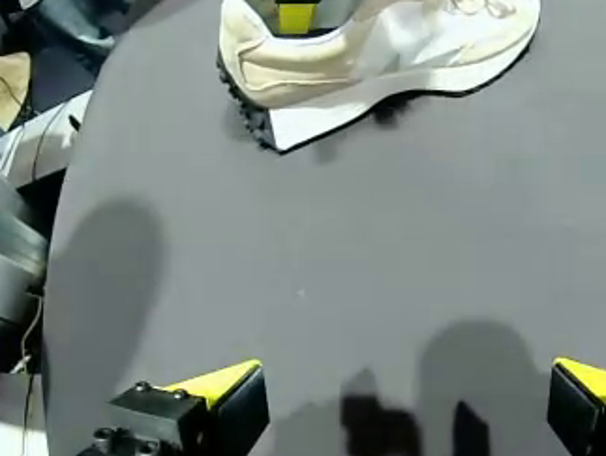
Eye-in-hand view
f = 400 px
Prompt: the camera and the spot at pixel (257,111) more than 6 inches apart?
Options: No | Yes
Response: Yes

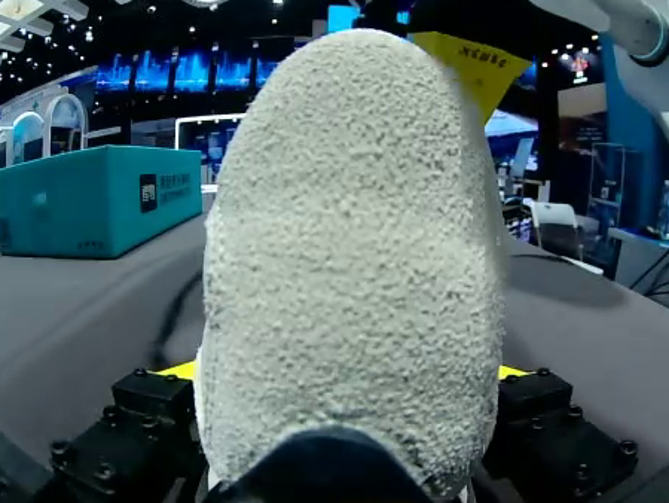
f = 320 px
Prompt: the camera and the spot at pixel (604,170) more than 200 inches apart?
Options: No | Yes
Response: No

